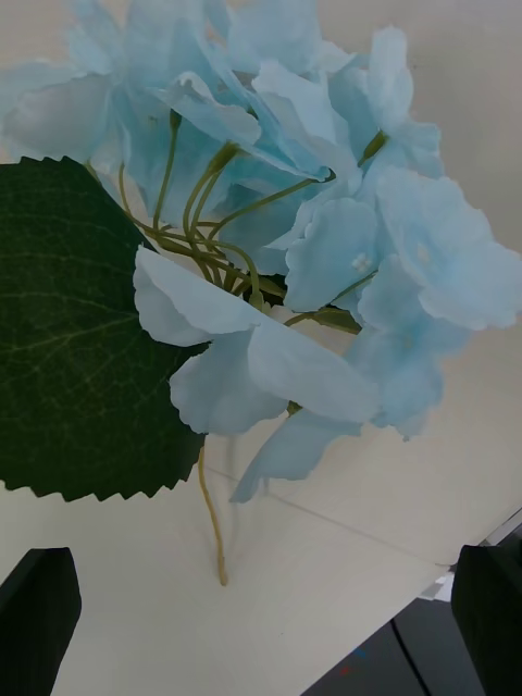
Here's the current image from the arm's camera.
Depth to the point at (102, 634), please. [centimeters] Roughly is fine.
33 cm

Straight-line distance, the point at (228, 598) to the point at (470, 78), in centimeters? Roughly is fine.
33 cm

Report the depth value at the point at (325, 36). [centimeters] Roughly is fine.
15 cm

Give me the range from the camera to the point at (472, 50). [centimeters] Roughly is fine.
15 cm

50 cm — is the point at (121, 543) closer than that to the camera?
yes

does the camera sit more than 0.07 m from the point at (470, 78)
yes

